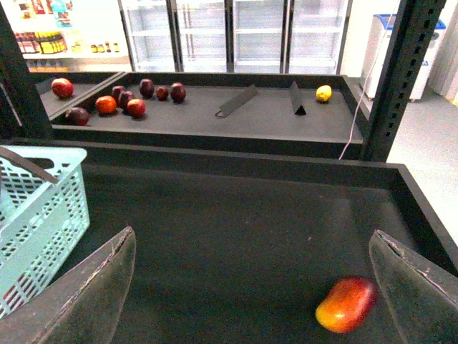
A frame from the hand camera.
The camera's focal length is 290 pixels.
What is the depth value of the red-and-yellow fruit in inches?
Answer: 18
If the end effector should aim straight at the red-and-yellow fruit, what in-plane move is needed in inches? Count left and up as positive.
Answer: (-7, -13)
